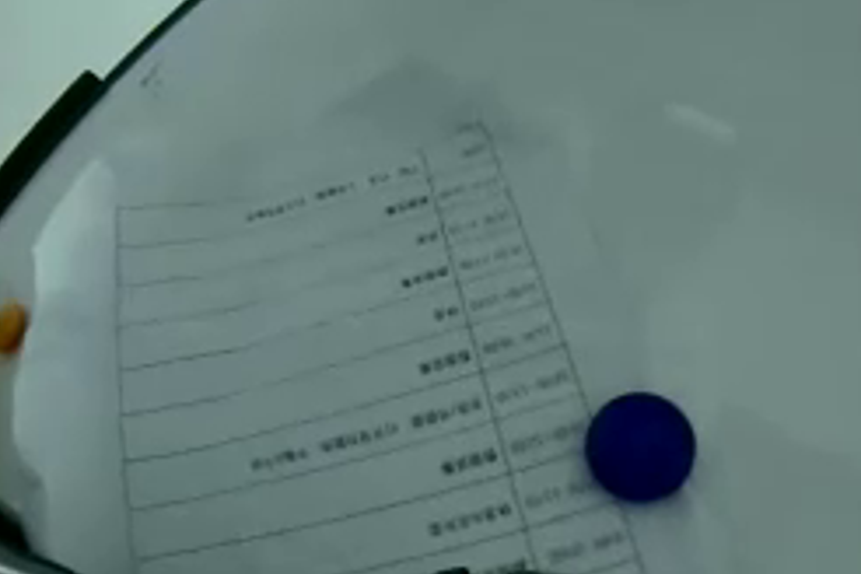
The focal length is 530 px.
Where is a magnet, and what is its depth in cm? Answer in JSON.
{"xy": [638, 446], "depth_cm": 13.2}
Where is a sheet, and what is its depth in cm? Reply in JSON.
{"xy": [330, 355], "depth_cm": 17.3}
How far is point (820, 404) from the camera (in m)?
0.13
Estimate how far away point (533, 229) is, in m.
0.18
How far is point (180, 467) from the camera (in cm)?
16.5
